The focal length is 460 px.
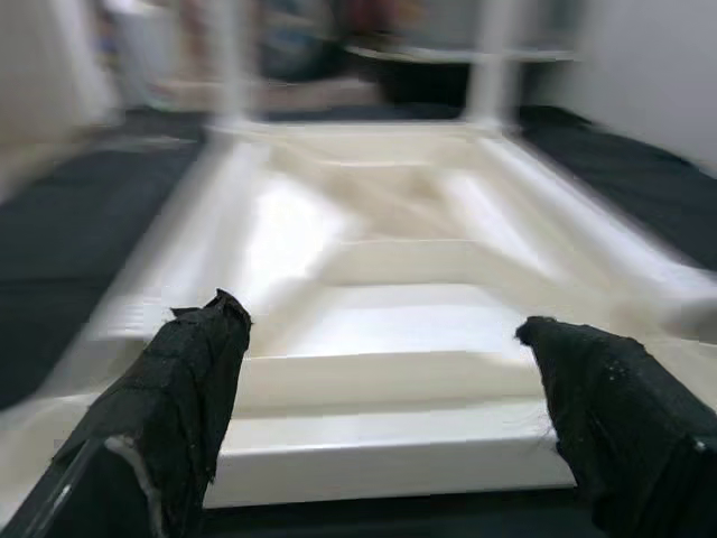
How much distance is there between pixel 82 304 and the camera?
0.34 m

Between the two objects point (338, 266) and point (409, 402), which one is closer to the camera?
point (409, 402)

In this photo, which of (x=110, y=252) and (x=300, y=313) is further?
(x=110, y=252)

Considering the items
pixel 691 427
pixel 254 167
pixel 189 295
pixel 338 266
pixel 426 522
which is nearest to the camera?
pixel 691 427

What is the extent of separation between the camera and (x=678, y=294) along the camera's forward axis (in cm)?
26.8

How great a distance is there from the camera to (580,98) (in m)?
0.84

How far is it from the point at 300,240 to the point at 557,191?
0.839 ft

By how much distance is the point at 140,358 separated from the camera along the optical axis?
0.240ft

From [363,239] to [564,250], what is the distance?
0.17 meters

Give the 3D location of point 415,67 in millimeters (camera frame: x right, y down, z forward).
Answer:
(94, -369, 837)

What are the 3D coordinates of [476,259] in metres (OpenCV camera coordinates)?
(0.085, -0.008, 0.347)

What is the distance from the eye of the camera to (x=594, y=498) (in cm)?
7.6

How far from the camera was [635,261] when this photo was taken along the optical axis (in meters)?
0.31

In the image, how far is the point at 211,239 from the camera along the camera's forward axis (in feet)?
1.15

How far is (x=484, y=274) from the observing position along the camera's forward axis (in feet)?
1.13

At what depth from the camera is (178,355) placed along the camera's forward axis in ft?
0.24

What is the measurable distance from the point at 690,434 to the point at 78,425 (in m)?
0.08

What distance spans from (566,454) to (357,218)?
1.210ft

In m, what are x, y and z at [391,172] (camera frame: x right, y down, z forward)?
(0.029, -0.102, 0.481)

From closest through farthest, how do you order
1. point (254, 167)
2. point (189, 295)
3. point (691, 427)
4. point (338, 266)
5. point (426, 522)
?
point (691, 427)
point (426, 522)
point (189, 295)
point (338, 266)
point (254, 167)

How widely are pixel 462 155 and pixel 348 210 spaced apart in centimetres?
21.2

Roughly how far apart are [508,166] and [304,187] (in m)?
0.24

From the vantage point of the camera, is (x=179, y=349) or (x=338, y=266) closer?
(x=179, y=349)
